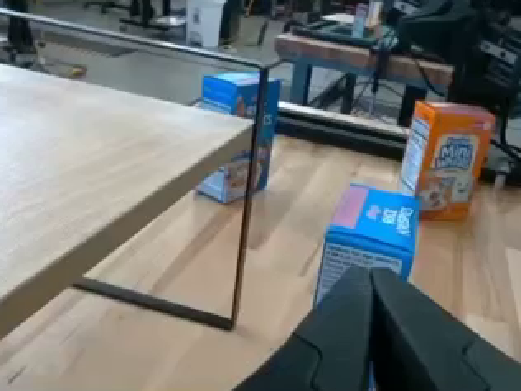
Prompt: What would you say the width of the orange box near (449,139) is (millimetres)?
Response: 82 mm

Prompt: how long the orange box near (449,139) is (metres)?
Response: 0.127 m

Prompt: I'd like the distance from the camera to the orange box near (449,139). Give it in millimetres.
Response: 553 mm

